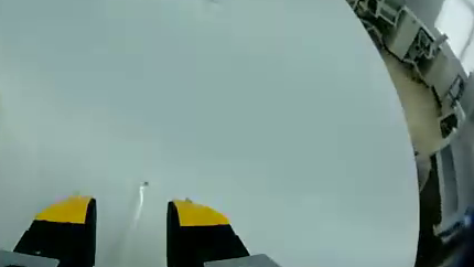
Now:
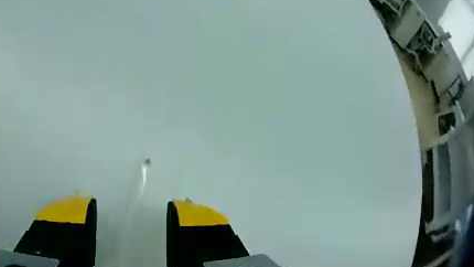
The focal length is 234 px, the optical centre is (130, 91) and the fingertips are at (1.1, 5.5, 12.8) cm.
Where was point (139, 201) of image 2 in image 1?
[138, 219]
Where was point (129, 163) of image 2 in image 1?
[129, 184]
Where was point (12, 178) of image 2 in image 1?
[27, 198]
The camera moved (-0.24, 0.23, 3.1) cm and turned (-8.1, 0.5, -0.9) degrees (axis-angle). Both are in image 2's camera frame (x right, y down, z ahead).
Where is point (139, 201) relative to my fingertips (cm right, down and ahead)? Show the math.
Same point in image 1: (138, 219)
Lens distortion: too large to triangulate
Depth ≈ 13.7 cm
Right of the camera ≈ 0.5 cm
Down from the camera ≈ 7.0 cm
Offset = (right, down, depth) − fingertips = (0.5, 7.0, 13.7) − (1.1, 5.5, 12.8) = (-0.6, 1.5, 0.9) cm
Would closing now pinch that exact spot? maybe
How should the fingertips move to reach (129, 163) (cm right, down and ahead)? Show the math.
Same point in image 1: (129, 184)
Lens distortion: too large to triangulate
Depth ≈ 15.0 cm
Right of the camera ≈ -0.1 cm
Down from the camera ≈ 4.8 cm
Offset = (right, down, depth) − fingertips = (-0.1, 4.8, 15.0) − (1.1, 5.5, 12.8) = (-1.2, -0.7, 2.2) cm
Would closing now pinch that exact spot? no
